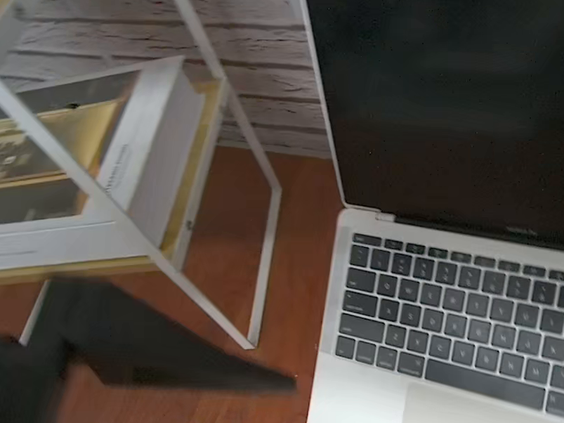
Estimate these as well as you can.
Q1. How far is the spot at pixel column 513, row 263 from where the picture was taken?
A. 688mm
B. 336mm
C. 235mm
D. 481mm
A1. B

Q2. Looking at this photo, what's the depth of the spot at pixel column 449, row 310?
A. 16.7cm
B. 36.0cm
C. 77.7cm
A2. B

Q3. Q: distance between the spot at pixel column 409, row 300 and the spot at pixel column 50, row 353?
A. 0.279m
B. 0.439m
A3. A

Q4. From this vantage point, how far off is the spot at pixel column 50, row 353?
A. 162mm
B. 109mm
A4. A

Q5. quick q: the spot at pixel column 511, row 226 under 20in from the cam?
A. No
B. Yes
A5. B

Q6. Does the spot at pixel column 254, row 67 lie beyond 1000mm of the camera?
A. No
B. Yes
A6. A

